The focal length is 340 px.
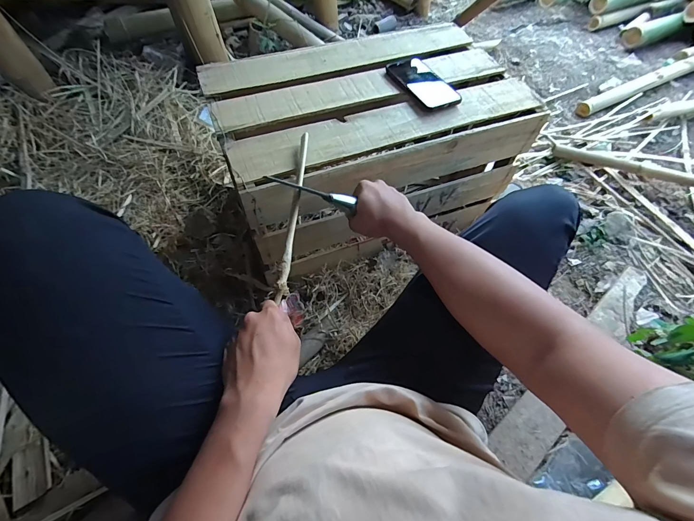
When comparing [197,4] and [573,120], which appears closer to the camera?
[197,4]

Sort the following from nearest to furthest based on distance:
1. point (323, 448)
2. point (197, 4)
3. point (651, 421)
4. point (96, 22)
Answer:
point (651, 421) → point (323, 448) → point (197, 4) → point (96, 22)

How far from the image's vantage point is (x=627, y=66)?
1.456 meters

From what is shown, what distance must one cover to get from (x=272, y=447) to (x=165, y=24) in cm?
157.1

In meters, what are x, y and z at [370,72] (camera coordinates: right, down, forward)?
(0.047, -0.377, 0.674)

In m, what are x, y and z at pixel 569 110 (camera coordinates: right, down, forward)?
(0.827, -0.555, 1.248)

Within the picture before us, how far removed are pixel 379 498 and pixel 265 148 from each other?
499mm

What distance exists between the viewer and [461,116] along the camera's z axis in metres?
0.607

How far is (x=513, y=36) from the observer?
5.146ft

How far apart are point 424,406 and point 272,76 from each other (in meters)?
0.651

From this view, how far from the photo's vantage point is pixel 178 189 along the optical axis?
0.959 metres

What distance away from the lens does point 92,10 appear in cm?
149.7

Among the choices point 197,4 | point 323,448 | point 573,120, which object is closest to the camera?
point 323,448

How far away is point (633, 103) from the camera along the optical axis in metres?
1.270

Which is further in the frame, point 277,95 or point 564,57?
point 564,57

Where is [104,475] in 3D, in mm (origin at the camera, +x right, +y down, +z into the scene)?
(-246, 218, 341)

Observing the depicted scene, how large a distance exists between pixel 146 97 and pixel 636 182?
153.4cm

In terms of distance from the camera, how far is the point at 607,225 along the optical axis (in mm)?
916

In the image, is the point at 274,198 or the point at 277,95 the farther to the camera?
the point at 277,95

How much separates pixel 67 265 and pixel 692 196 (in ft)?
4.824

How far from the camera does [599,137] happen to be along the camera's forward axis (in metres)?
1.138

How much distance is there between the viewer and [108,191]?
0.926 meters

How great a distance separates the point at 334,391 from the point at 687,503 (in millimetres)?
269
